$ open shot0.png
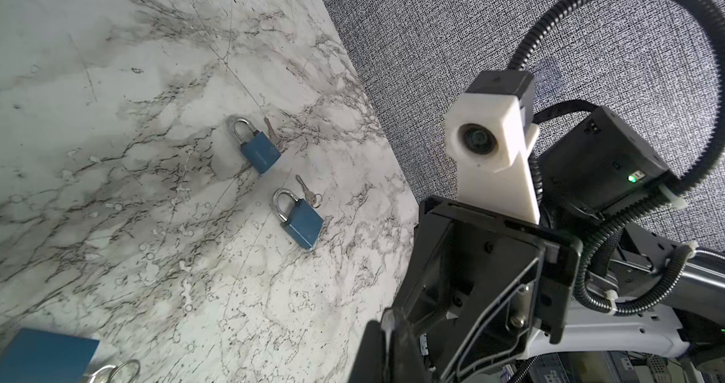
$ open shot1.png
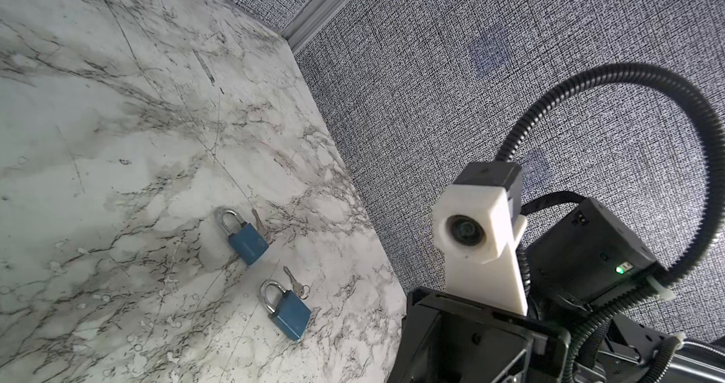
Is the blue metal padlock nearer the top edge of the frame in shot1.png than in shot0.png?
no
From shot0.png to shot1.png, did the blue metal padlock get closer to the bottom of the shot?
yes
